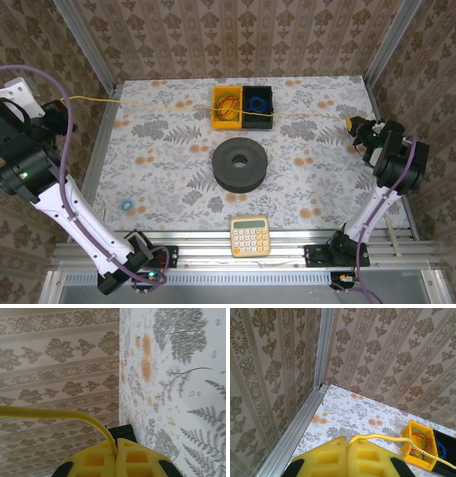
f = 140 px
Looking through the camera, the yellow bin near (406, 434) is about 24.9 in away.
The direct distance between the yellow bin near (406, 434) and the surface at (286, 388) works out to 21.9 in.
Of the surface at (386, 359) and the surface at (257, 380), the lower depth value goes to the surface at (257, 380).
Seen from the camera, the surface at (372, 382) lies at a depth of 28.5 in.
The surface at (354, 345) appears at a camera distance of 24.2 in.
